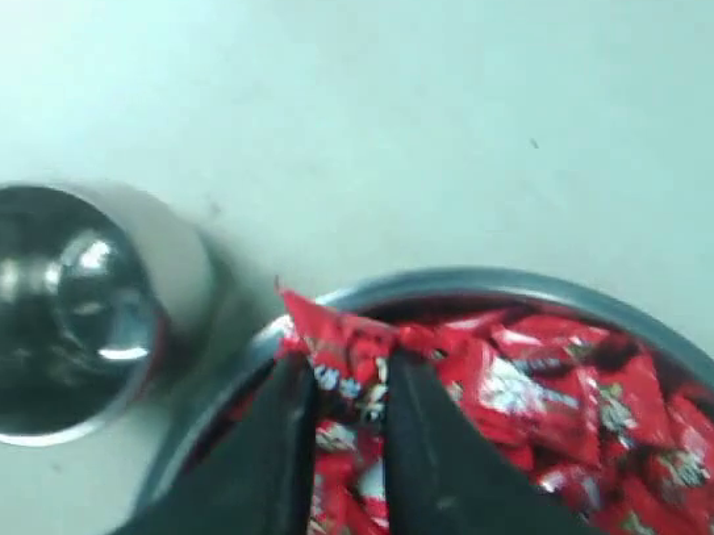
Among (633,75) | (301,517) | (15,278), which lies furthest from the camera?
(633,75)

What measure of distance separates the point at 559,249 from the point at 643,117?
58mm

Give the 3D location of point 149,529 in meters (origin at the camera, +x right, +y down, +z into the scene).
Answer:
(-0.020, 0.026, 0.066)

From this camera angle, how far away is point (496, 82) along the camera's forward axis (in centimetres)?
23.9

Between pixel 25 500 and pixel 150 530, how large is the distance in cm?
21.9

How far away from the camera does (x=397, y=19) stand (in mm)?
238

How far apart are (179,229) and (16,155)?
0.08 meters

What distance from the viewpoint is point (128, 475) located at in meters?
0.25

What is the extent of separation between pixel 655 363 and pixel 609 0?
5.20 inches

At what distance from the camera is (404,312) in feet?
0.72

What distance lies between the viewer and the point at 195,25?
23.9cm

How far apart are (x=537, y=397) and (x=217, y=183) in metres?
0.14

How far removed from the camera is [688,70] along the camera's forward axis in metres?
0.24

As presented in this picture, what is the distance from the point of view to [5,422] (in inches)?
6.81

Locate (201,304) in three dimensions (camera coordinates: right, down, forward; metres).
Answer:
(-0.051, 0.012, 0.212)

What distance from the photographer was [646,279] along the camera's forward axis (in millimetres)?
242

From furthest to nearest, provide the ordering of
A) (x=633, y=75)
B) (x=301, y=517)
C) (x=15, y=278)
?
1. (x=633, y=75)
2. (x=15, y=278)
3. (x=301, y=517)

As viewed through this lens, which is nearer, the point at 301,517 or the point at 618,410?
the point at 301,517

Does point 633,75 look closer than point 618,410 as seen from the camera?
No

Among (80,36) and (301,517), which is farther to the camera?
(80,36)

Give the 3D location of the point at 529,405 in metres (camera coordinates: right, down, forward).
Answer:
(0.055, 0.044, 0.211)

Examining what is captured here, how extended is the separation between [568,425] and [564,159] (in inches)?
3.76

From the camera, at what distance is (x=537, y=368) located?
0.21 metres
